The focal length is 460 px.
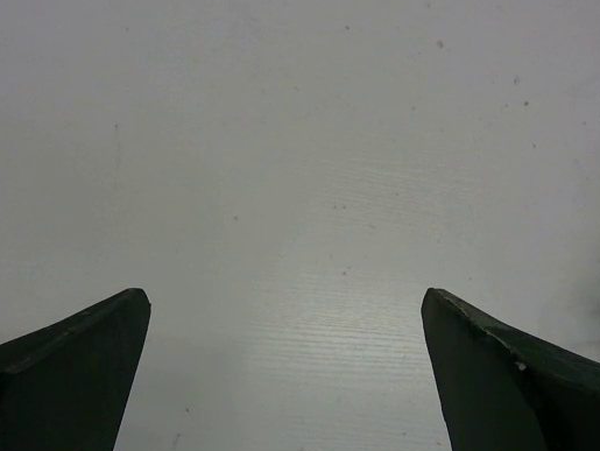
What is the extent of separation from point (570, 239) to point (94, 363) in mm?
450

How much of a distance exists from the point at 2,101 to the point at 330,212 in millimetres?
276

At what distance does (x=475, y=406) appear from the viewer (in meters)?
0.103

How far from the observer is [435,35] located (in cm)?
46.5

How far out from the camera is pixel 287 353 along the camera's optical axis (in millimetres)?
353

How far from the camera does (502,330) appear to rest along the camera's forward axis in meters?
0.103

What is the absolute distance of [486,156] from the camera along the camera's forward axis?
0.440 m

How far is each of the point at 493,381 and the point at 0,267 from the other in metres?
0.349

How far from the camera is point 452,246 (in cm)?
40.7

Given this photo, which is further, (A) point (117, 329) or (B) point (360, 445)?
(B) point (360, 445)

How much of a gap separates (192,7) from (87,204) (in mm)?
203

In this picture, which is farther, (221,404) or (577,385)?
(221,404)

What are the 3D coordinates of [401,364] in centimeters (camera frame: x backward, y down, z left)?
(-36.9, 11.4, -8.3)

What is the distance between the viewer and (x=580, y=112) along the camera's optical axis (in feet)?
1.571

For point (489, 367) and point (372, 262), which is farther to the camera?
point (372, 262)

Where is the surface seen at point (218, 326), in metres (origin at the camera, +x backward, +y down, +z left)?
(-0.347, 0.078, 0.063)

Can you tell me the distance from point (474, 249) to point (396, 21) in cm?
23.8

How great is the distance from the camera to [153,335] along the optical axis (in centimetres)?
33.6

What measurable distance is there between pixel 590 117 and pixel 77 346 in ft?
1.766

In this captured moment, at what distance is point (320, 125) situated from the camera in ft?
1.349

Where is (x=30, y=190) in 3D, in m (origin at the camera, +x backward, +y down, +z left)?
(-0.346, -0.027, 0.205)

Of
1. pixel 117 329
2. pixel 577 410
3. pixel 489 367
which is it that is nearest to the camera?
pixel 577 410

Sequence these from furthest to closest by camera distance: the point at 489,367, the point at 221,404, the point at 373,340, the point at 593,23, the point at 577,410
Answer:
the point at 593,23
the point at 373,340
the point at 221,404
the point at 489,367
the point at 577,410
